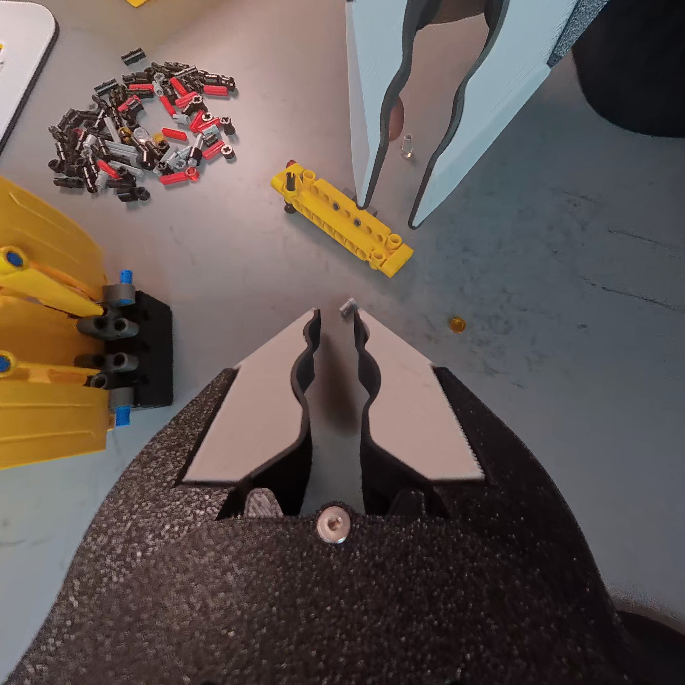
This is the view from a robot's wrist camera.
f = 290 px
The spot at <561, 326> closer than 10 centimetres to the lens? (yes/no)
No
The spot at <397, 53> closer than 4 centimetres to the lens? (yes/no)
No
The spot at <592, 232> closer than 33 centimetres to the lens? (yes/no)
Yes
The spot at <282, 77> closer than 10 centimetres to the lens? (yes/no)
No
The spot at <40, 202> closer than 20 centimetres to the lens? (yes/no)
Yes
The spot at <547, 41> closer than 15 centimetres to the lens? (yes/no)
Yes
